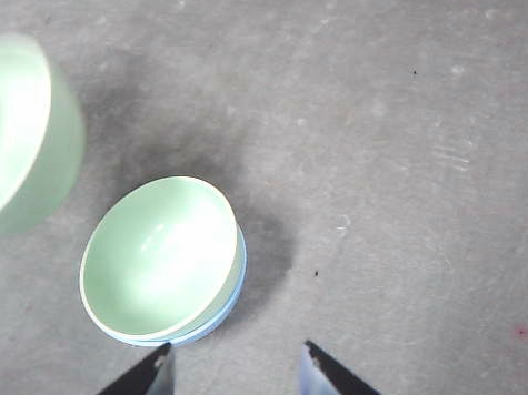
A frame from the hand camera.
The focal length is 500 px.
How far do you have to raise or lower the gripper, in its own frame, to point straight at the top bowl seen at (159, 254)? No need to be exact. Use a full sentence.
The up/down offset of the top bowl seen at (159, 254) from the tool axis, in gripper coordinates, is 3 inches down.
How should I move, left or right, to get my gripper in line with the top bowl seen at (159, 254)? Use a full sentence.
Relative to my fingers, the top bowl seen at (159, 254) is on my left.
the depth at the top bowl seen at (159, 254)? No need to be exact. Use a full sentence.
The distance from the camera to the top bowl seen at (159, 254) is 17 inches.
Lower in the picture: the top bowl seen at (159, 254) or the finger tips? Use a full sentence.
The finger tips are lower in the picture.
